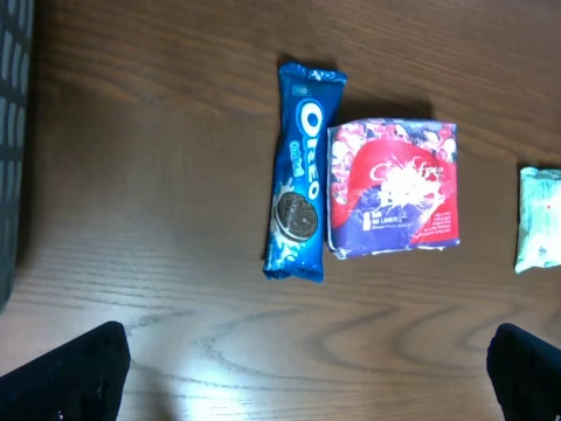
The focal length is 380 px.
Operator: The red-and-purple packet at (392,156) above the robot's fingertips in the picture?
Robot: yes
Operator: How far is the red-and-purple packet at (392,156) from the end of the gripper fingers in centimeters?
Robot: 26.7 cm
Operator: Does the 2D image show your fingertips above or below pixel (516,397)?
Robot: above
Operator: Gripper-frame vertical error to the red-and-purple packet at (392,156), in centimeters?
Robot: down 3.2 cm
